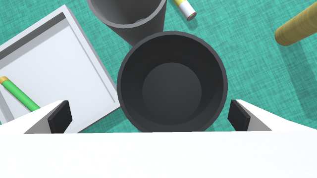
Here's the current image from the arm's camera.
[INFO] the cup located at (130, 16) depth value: 23 cm
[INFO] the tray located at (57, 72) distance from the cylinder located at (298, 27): 30 cm
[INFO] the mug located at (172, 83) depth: 23 cm
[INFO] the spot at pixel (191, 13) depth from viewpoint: 23 cm
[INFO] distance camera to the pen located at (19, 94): 24 cm
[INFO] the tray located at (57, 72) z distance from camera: 25 cm
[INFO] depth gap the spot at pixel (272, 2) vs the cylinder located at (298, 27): 5 cm
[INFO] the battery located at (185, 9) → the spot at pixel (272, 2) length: 11 cm
